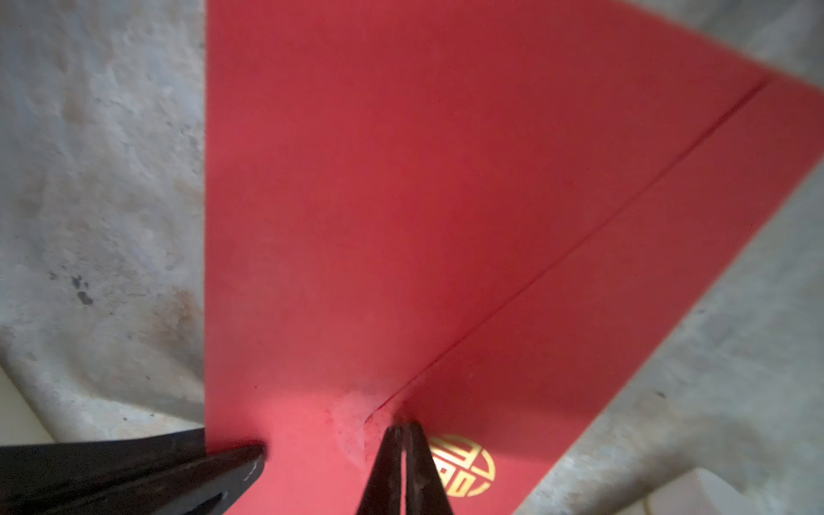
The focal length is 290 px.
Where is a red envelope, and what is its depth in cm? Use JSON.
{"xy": [530, 145], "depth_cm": 6.1}
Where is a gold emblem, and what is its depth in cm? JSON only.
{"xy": [468, 476], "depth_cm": 9.6}
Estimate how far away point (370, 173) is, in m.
0.069
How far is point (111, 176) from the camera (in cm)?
8.6
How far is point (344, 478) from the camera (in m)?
0.110
